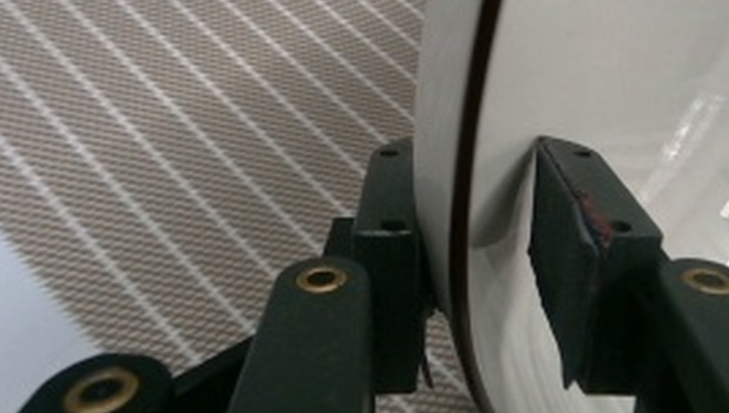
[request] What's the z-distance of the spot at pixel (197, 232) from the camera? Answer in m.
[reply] The depth of the spot at pixel (197, 232) is 0.149 meters.
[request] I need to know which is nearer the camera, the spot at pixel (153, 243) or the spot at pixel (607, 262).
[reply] The spot at pixel (153, 243) and the spot at pixel (607, 262) differ in depth, and the closer of them is the spot at pixel (607, 262).
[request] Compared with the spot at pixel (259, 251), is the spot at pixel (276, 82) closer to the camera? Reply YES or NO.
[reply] NO
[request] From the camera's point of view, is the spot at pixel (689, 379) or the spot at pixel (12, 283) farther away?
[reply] From the camera's viewpoint, the farther of the spot at pixel (12, 283) and the spot at pixel (689, 379) is the spot at pixel (12, 283).
